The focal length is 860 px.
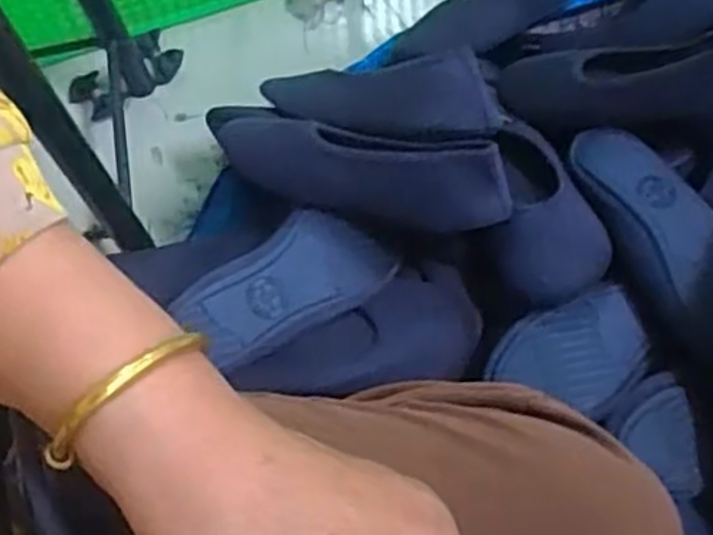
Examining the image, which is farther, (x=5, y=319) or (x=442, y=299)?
(x=442, y=299)

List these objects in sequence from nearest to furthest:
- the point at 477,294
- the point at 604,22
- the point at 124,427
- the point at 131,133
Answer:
the point at 124,427 < the point at 477,294 < the point at 604,22 < the point at 131,133

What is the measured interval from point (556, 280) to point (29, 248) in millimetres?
552

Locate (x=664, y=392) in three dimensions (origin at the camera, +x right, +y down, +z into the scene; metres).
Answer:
(0.254, 0.103, 0.702)

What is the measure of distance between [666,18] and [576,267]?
0.994 ft

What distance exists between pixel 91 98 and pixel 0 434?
743mm

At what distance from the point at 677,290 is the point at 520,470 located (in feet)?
1.317

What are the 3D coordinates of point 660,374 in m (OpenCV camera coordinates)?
(0.252, 0.088, 0.706)

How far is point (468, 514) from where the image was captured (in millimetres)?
348

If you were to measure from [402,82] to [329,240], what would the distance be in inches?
6.12

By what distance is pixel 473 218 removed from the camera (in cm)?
72.7

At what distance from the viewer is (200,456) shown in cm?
22.2

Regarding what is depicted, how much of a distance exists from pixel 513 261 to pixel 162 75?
52.3cm

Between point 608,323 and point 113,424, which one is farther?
point 608,323

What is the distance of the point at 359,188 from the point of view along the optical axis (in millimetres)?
733

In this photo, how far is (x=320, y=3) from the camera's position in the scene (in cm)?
106.1

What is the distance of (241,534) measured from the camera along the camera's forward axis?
0.709 ft

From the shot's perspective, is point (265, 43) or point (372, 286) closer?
point (372, 286)

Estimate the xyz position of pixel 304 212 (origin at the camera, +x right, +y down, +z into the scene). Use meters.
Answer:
(-0.045, -0.047, 0.742)

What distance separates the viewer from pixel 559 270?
72.4 cm

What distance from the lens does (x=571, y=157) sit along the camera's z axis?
0.780 m

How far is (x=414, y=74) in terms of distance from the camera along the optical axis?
0.756 meters

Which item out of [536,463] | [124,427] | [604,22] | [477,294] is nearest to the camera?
[124,427]
